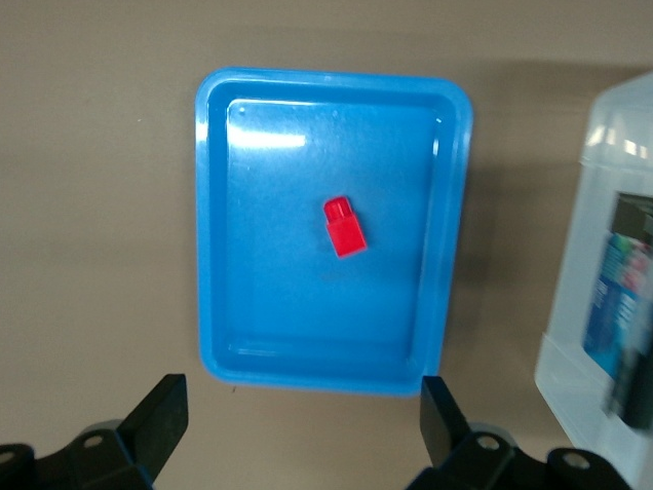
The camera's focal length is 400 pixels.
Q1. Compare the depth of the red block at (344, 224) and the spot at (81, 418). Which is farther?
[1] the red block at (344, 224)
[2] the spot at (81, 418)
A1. 2

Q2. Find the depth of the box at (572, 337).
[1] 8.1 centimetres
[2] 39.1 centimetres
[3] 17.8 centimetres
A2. 2

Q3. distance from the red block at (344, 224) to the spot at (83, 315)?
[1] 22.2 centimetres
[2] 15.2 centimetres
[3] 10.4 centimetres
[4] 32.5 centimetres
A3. 4

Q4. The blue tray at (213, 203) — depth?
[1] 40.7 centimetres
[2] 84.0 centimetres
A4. 1

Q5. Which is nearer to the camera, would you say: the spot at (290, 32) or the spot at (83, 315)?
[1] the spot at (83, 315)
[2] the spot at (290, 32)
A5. 2

